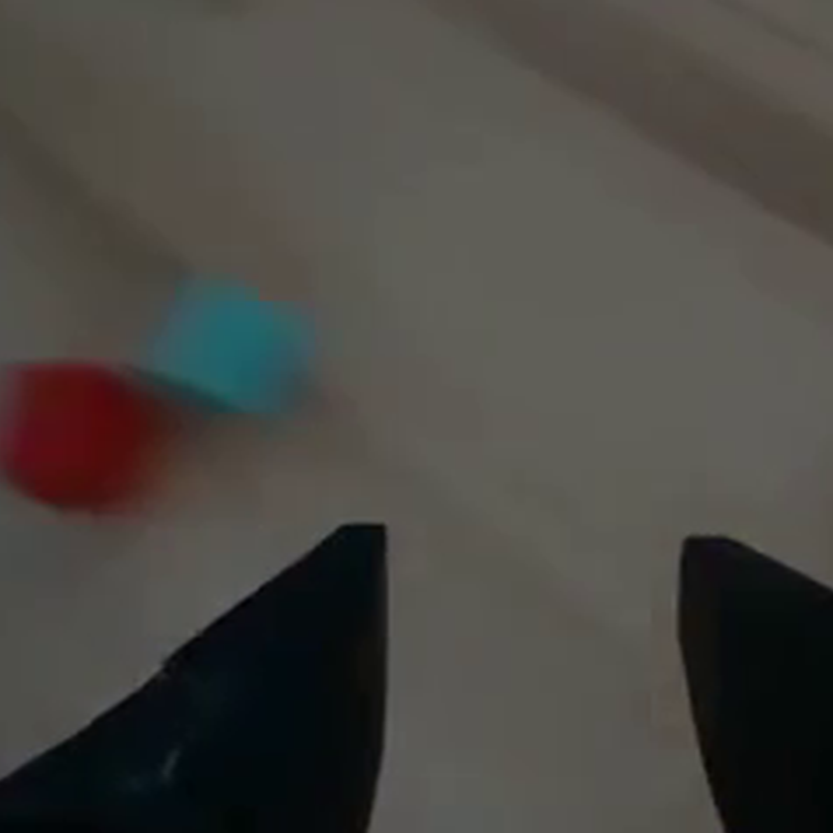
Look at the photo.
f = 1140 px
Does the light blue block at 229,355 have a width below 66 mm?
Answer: Yes
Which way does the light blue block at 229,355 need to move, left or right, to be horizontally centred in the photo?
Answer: Right
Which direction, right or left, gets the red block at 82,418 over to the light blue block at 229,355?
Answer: Right
